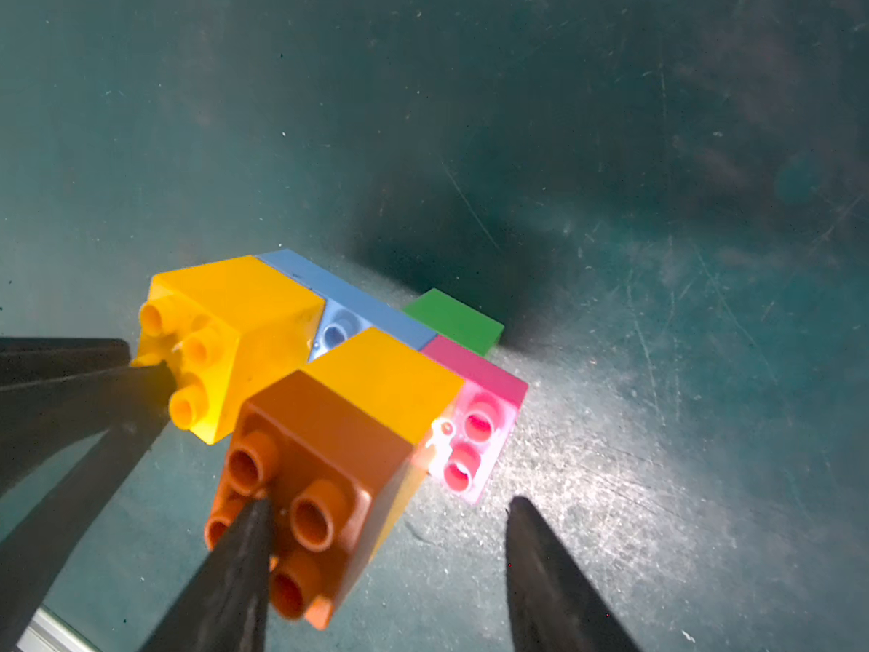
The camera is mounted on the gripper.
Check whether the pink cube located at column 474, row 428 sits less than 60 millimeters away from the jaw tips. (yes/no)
Yes

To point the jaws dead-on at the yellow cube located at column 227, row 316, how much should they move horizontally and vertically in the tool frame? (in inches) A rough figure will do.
Move 1 inch left and 1 inch up.

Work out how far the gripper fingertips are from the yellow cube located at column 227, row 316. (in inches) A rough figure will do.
My estimate: 2 inches.

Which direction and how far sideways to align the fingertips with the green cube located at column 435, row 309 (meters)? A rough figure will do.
0.02 meters right.

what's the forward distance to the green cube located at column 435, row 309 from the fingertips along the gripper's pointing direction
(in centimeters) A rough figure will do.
Estimated 8 centimeters.

